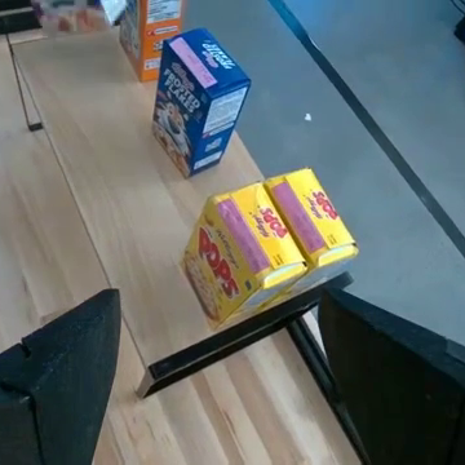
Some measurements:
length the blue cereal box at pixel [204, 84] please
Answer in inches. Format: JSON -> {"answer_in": 5.2}
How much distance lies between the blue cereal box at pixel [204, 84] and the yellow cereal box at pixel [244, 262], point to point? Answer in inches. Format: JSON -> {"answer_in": 6.0}
